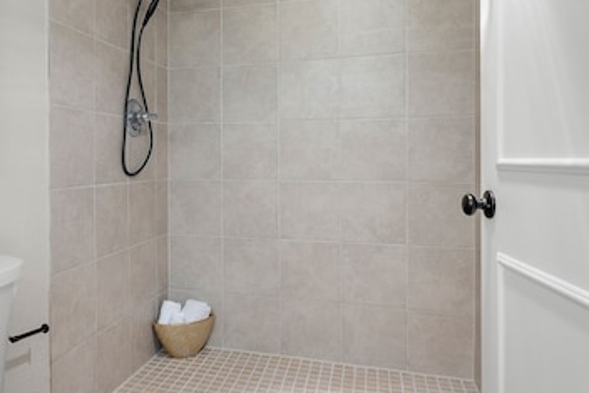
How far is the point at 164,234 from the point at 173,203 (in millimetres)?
168

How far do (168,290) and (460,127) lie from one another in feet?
5.21

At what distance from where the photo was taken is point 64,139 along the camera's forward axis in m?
1.62

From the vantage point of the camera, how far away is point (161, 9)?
2.39 m

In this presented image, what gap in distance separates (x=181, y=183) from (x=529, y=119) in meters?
1.88

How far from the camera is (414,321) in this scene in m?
2.42

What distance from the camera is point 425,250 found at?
2.38 m

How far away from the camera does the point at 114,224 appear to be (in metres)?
1.99

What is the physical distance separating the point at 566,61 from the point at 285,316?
76.8 inches

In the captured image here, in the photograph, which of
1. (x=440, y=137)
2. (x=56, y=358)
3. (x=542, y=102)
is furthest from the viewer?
(x=440, y=137)

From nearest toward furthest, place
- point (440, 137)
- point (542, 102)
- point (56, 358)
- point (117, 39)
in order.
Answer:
point (542, 102) → point (56, 358) → point (117, 39) → point (440, 137)

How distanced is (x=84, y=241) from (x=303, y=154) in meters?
1.11

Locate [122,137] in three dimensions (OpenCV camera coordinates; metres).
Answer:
(-0.74, -0.25, 2.05)

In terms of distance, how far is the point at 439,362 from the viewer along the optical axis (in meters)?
2.41

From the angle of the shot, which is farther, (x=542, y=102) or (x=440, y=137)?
(x=440, y=137)

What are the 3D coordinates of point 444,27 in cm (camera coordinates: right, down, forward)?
(63, -74, 230)

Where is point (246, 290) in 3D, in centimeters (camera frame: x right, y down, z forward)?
(-25, 46, 253)

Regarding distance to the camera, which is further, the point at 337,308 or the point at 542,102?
the point at 337,308

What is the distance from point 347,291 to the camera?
2464mm

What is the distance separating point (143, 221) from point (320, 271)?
0.87m

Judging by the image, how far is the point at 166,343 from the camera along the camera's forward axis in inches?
93.2

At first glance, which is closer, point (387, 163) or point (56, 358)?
point (56, 358)

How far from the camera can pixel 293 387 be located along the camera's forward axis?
221cm
